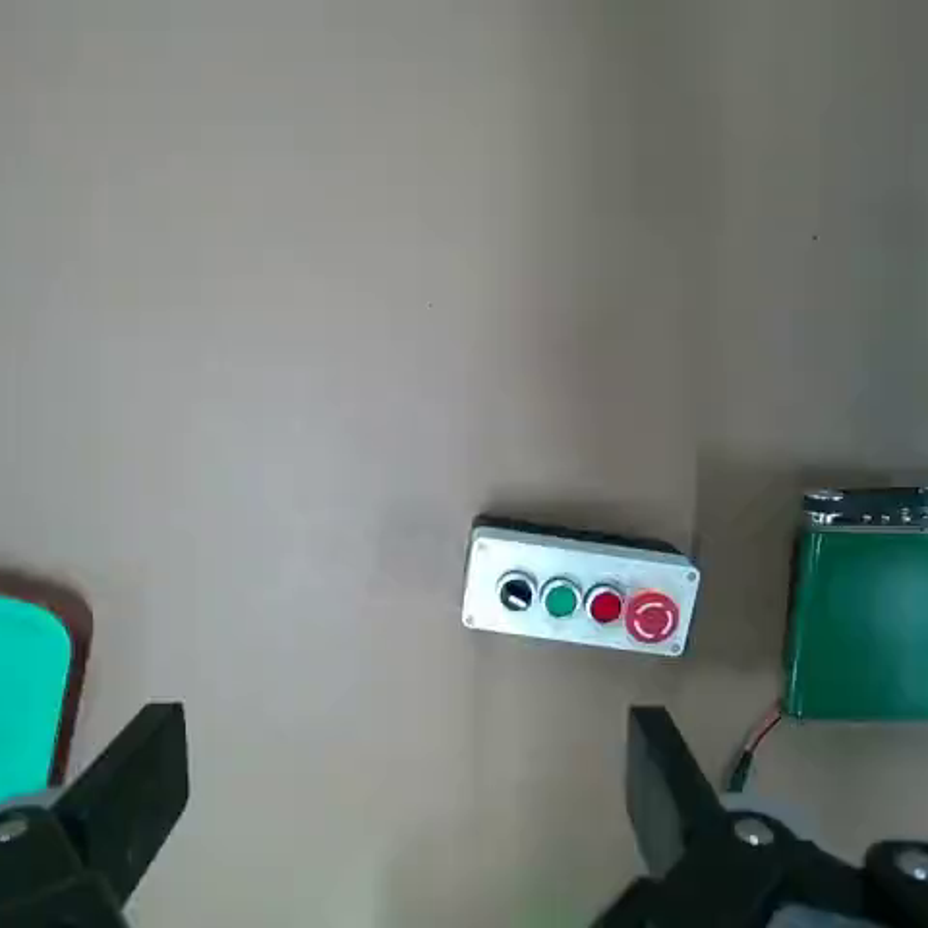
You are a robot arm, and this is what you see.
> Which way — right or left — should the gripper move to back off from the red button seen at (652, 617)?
Left.
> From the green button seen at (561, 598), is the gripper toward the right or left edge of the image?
Left.
